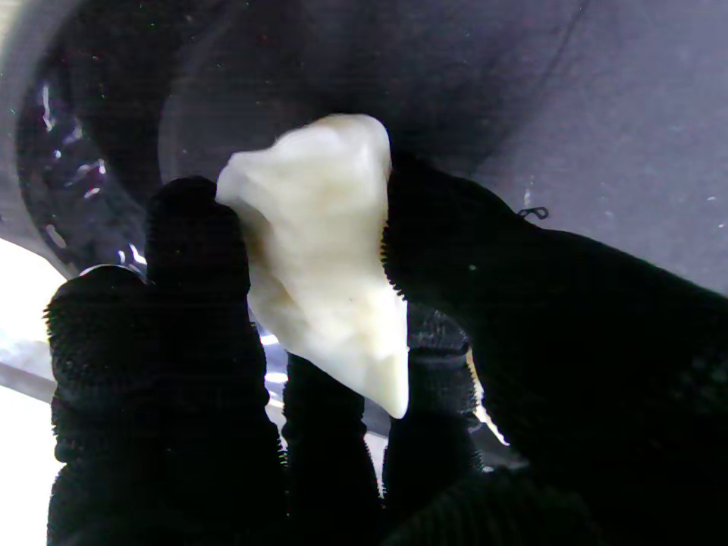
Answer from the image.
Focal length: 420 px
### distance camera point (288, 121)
86 mm

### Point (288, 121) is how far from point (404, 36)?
30 mm

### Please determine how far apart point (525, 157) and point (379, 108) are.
29 mm

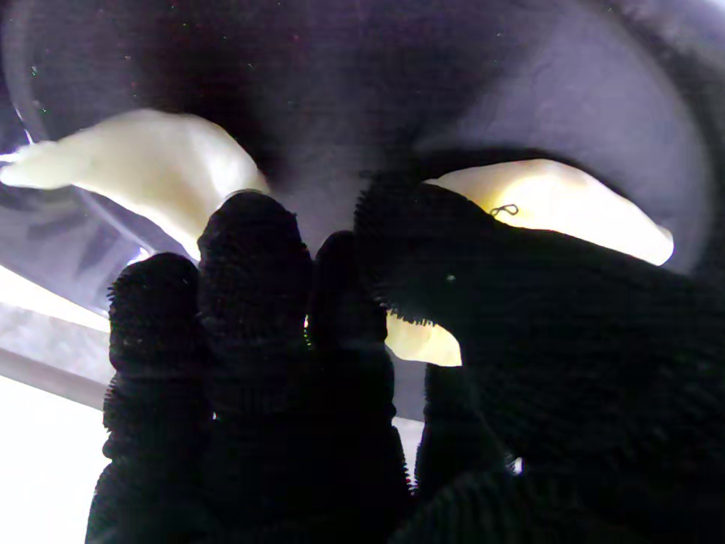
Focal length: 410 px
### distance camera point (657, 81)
65 mm

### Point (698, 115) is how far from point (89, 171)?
116 mm

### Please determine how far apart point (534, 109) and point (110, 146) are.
86 mm

